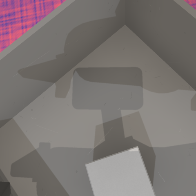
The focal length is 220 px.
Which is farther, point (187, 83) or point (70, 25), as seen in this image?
point (187, 83)

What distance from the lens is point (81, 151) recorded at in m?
0.183

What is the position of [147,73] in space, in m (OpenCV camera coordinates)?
(0.044, -0.022, 0.193)

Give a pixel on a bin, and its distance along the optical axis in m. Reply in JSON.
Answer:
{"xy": [105, 100], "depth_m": 0.192}

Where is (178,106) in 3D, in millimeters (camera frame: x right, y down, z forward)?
(68, 7, 183)

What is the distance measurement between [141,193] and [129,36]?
137 mm

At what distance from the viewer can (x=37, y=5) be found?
22.9cm

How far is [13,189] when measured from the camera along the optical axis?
18.2 cm

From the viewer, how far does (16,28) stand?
225 mm

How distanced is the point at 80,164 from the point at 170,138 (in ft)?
0.254

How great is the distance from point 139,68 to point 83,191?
0.378 ft

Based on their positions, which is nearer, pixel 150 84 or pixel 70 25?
pixel 70 25

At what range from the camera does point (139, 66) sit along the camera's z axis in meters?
0.196

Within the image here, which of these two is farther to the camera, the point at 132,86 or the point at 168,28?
the point at 132,86

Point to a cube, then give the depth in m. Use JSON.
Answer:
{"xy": [120, 175], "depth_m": 0.140}

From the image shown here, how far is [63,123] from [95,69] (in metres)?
0.056

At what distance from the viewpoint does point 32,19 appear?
226 millimetres

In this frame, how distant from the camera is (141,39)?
20.0 cm

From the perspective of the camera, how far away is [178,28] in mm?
143
